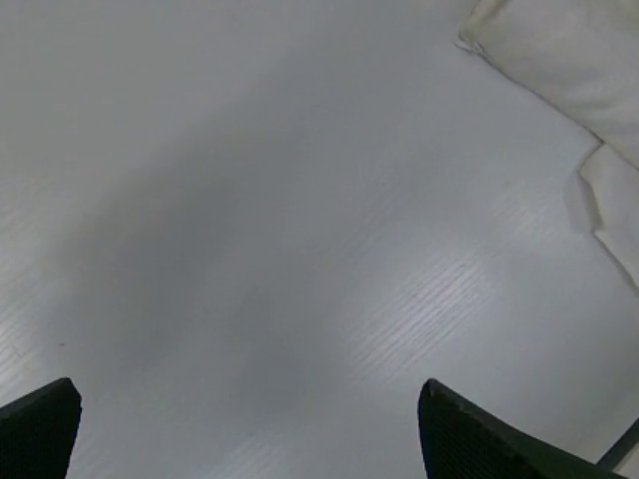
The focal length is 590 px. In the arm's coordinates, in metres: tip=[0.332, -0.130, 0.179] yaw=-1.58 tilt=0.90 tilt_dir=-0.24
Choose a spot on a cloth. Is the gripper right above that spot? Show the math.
Cloth: at (630, 46)
Spot straight below the gripper: (169, 349)
Offset right in the image ≈ 0.283 m
Offset up in the image ≈ 0.189 m
Image right, in the arm's axes = (cos(yaw), sin(yaw)) = (cos(-1.58), sin(-1.58)) = (-0.009, -1.000)
Image up, in the arm's axes = (-sin(yaw), cos(yaw)) = (1.000, -0.009)
Move = offset right × image right + offset up × image up = 0.283 × (-0.009, -1.000) + 0.189 × (1.000, -0.009) = (0.186, -0.285) m
Target = tip + move = (0.332, -0.130) + (0.186, -0.285) = (0.518, -0.415) m
Distance to move = √(0.186² + (-0.285)²) = 0.340 m
Lined up (within 0.02 m)? 0.340 ≥ 0.02, so no
